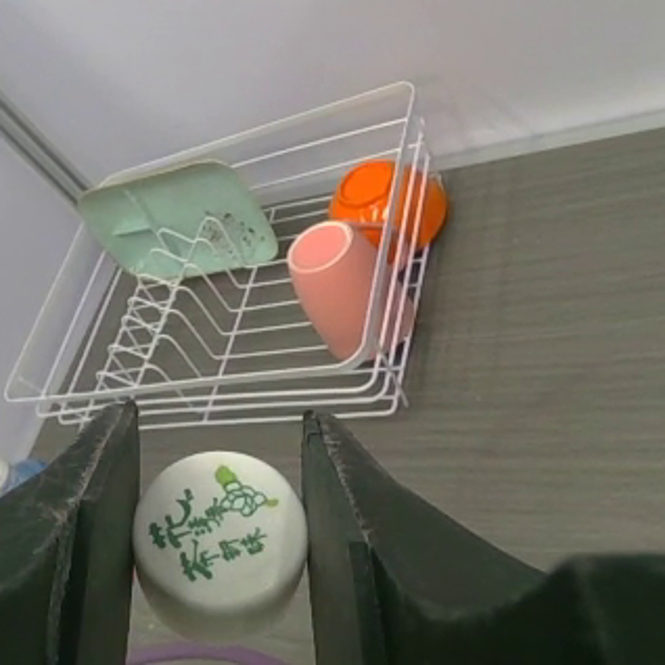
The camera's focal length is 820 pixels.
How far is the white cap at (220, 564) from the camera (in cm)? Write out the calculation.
Physical size ≈ 3.0 cm
Endpoints: (220, 452), (220, 638)
Size in pixels = 638 - 452 = 186 px
Depth = focal length · physical size / size in pixels = 820 · 3.0 / 186 = 13.2 cm
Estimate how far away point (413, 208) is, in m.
0.72
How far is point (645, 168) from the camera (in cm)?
67.6
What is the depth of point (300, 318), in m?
0.79
